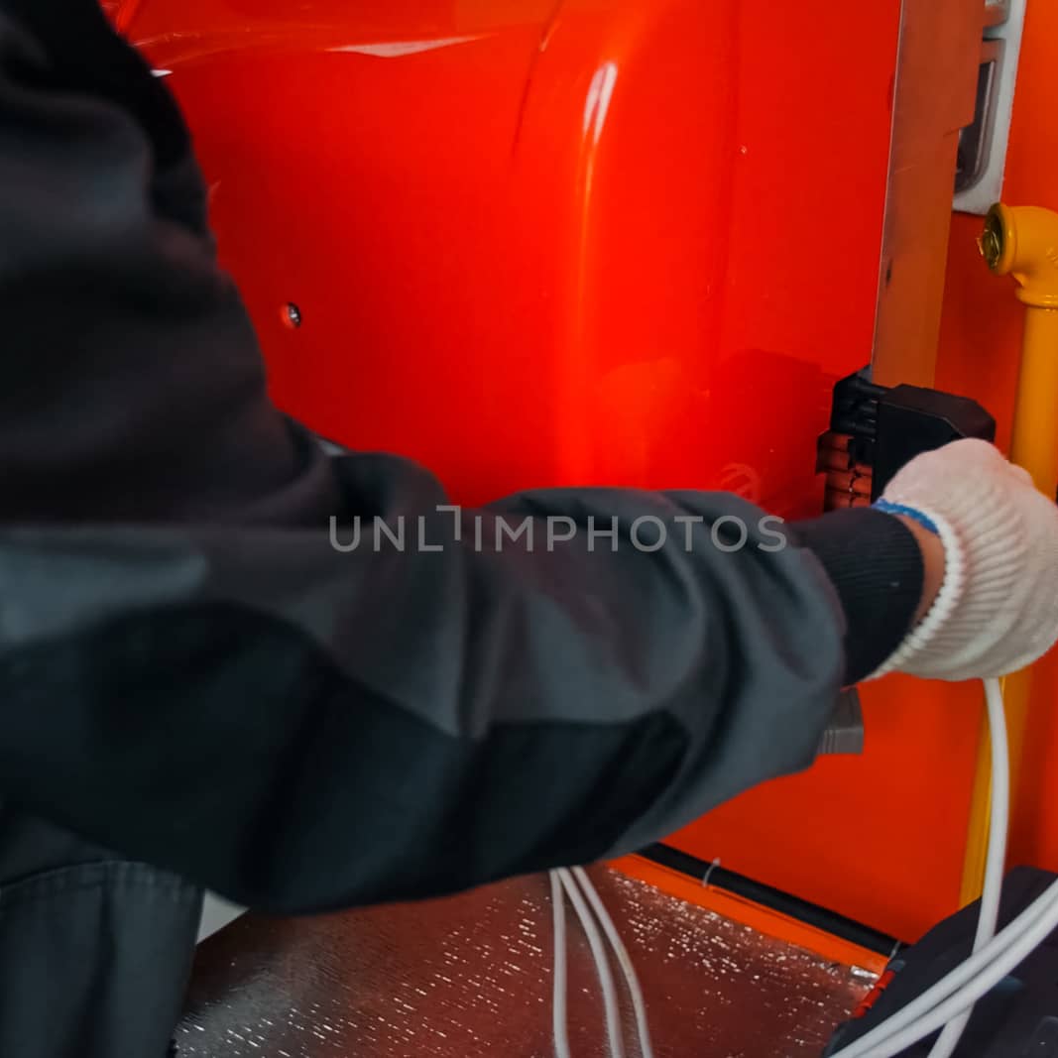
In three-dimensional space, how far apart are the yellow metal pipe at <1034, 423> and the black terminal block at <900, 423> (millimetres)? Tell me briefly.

approx 108 mm

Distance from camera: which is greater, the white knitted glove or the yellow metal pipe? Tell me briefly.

the yellow metal pipe

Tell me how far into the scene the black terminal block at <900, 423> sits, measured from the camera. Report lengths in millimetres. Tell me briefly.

Approximately 845 mm.

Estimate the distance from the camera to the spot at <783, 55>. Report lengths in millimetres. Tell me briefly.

That's 769 mm.

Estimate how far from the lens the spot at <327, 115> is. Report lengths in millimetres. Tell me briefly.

795 mm, roughly.

